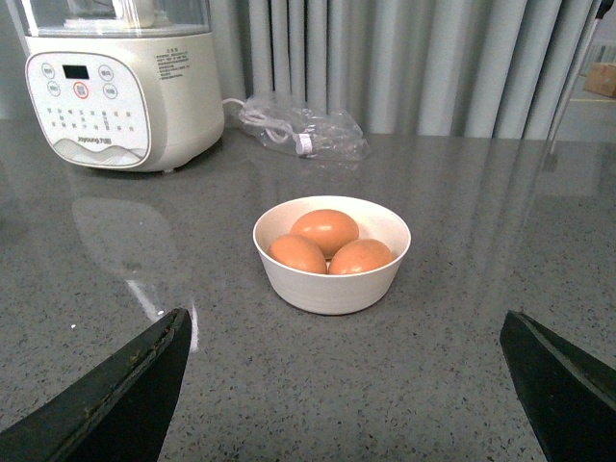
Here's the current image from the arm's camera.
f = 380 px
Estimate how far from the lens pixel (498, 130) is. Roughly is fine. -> 672mm
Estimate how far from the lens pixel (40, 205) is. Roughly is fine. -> 429mm
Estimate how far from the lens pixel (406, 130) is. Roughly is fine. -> 708mm
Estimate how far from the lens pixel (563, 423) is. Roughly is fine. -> 79mm
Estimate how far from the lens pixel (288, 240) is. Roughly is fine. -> 287mm
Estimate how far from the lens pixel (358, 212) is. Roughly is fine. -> 333mm
